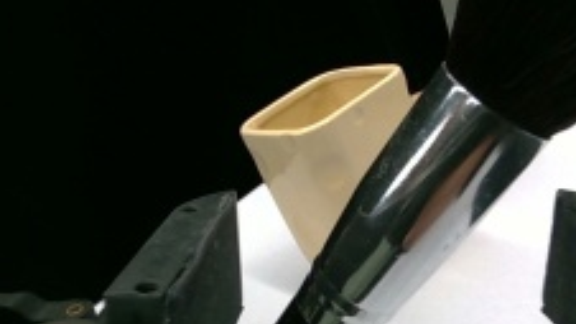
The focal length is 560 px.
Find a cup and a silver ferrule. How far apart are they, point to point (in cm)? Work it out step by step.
Cup: pixel (317, 136), depth ≈ 27.5 cm
Silver ferrule: pixel (454, 154), depth ≈ 8.7 cm
Difference in the image plane ≈ 3.9 cm
Depth difference = 27.5 − 8.7 = 18.8 cm
Straight-line distance = √(difference in the image plane² + depth difference²) = √(3.9² + 18.8²) = 19.2 cm
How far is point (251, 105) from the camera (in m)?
1.266
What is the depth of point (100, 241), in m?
1.090
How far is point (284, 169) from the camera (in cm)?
30.5
